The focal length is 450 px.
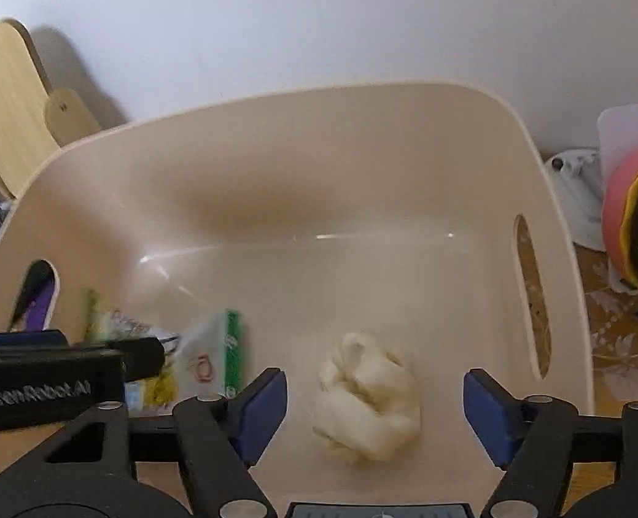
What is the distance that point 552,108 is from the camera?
280 mm

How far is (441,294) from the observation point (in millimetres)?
265

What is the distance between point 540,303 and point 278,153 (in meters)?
0.16

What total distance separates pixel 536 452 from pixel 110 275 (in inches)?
12.14

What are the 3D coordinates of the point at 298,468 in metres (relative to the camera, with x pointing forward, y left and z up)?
(0.242, 0.014, -0.118)

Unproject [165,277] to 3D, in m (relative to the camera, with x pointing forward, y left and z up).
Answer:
(0.319, 0.111, -0.012)

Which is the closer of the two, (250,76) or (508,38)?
(508,38)

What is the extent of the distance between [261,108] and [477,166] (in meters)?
0.12

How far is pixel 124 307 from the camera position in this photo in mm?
312

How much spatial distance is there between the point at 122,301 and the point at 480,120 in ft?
0.86

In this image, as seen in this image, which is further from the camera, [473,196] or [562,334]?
[473,196]

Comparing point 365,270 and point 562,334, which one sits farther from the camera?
point 365,270

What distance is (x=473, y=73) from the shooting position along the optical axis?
274 millimetres

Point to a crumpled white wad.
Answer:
(367,410)

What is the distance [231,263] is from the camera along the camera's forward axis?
31.1cm

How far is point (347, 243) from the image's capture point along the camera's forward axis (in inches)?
11.66

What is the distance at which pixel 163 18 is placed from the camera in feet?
0.91

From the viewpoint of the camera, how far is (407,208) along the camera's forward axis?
27.9 centimetres
